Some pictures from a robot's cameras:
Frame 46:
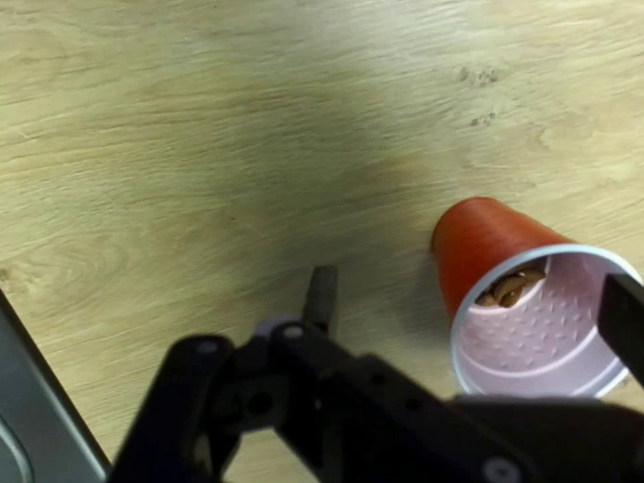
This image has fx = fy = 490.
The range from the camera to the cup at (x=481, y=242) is 10in.
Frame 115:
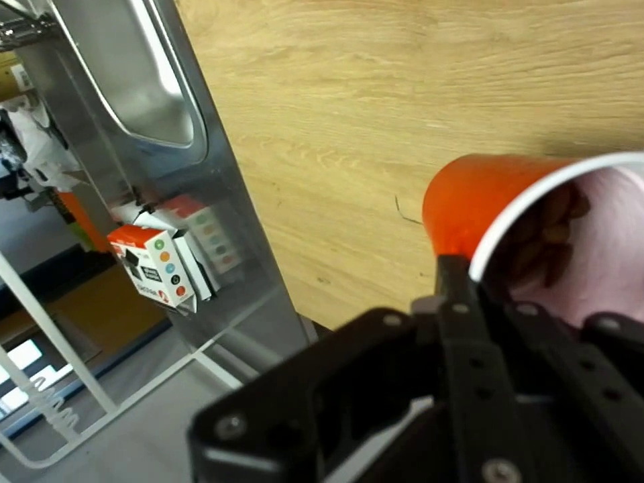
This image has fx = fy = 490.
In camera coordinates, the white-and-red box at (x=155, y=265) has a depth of 46in.
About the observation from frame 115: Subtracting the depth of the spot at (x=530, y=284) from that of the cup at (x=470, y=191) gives -1in.
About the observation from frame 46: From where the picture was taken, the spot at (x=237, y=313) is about 14in away.
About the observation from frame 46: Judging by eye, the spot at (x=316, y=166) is 13in from the camera.
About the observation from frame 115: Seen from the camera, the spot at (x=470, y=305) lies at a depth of 5in.
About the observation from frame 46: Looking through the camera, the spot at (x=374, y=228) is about 13in away.
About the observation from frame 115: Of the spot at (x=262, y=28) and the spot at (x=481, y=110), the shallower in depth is the spot at (x=481, y=110).
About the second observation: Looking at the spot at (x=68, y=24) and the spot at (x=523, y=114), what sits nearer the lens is the spot at (x=523, y=114).
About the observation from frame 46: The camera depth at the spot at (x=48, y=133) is 12in.
